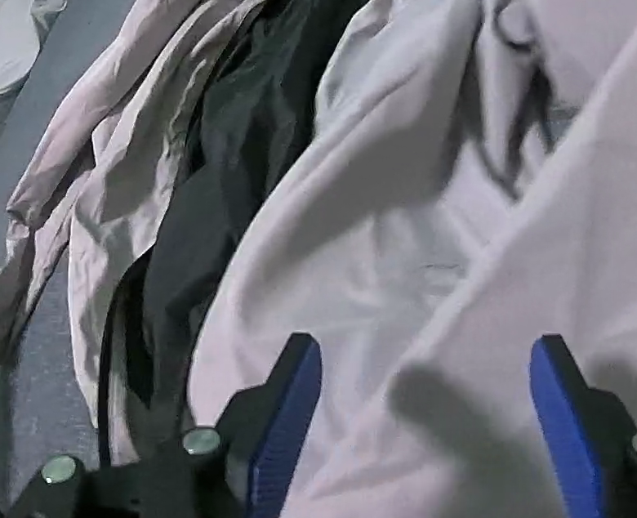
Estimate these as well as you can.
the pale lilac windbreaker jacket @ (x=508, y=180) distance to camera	226 millimetres
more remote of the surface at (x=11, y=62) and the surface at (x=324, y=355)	the surface at (x=11, y=62)
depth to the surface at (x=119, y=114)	465 millimetres
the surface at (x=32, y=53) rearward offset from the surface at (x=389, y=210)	853 millimetres
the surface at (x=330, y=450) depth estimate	164 millimetres
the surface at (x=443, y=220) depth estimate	222 millimetres
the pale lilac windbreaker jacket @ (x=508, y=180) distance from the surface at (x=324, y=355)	123 millimetres
